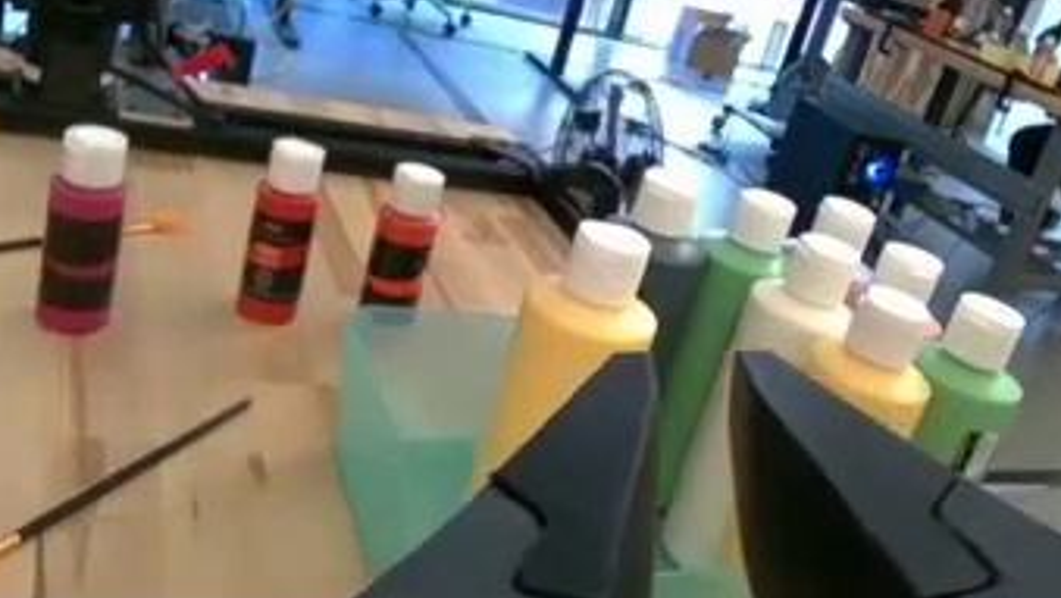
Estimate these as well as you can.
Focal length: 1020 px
### From this vantage point, how far off is the yellow bottle seen at (583, 317)?
Options: 0.172 meters | 0.355 meters
0.355 meters

### Of the white cap seen at (611, 252) and the small paint bottle seen at (92, 186), which is a longer way from the camera?
Options: the white cap | the small paint bottle
the small paint bottle

### Could you tell me the width of the white cap seen at (611, 252)?
0.026 meters

